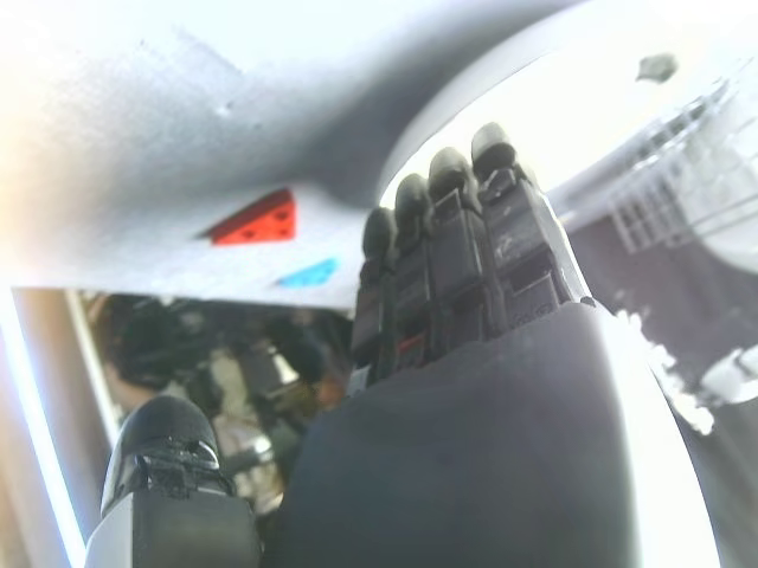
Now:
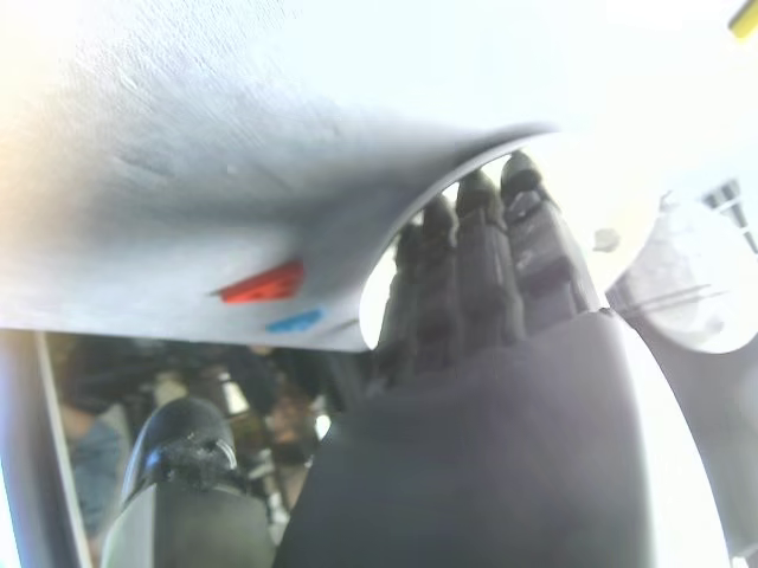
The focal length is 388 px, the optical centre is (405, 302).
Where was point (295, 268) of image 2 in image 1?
[286, 197]
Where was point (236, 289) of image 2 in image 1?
[224, 227]
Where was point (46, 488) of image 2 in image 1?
[95, 456]
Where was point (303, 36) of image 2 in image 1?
out of view
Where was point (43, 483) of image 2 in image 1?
[91, 452]
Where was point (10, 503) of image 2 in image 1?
[60, 472]
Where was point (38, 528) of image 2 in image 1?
[91, 494]
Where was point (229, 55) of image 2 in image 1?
out of view
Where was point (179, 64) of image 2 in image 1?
out of view
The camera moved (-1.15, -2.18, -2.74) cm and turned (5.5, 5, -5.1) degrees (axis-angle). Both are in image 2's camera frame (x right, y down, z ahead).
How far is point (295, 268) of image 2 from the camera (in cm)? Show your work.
Match in image 1: (286, 197)
Lens distortion: small
Without the rotation = (286, 197) rotated by (-5.5, -5, 5.1) degrees = (259, 222)
Disparity in y = 222 - 268 = -46 px
Pixels from centre = 222 - 302 = -80 px
Depth = (focal length * move down - pixels from centre * move ahead) / disparity = (388 * (-2.18) - (-80) * (-2.74)) / (-46) = (-845.84 - 219.2) / (-46) = -1065.04 / (-46) = 23.2 cm
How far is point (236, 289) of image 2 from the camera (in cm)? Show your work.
Match in image 1: (224, 227)
Lens distortion: small
Without the rotation = (224, 227) rotated by (-5.5, -5, 5.1) degrees = (190, 245)
Disparity in x = 190 - 236 = -46 px
Pixels from centre = 190 - 405 = -215 px
Depth = (focal length * move right - pixels from centre * move ahead) / disparity = (388 * (-1.15) - (-215) * (-2.74)) / (-46) = (-446.2 - 589.1) / (-46) = -1035.3 / (-46) = 22.5 cm
